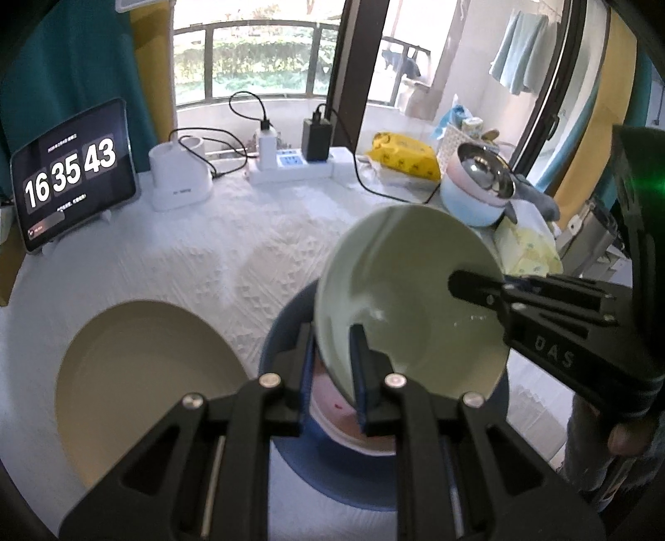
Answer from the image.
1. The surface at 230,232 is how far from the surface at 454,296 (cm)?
25.9
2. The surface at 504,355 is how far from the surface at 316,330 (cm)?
11.3
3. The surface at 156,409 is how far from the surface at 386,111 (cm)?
222.3
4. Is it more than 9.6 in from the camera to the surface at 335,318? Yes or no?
no
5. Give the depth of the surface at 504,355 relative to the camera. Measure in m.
0.120
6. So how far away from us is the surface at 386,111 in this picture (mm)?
1764
